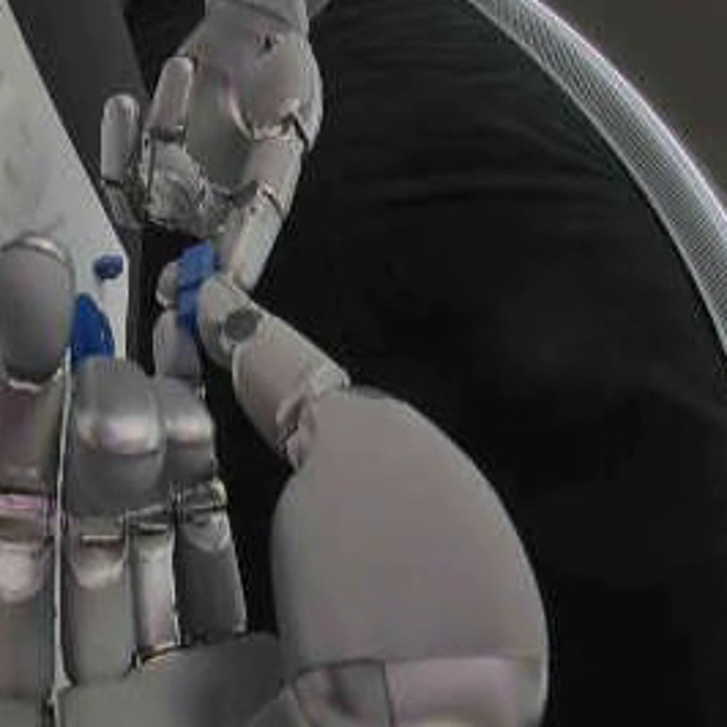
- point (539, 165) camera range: 49.4 inches
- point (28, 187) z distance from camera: 6.7 inches
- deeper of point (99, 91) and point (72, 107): point (99, 91)
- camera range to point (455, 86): 56.0 inches
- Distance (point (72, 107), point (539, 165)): 55.3 inches
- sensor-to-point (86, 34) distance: 11.5 inches
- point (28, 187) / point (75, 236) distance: 2.8 inches
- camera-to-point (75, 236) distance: 9.3 inches
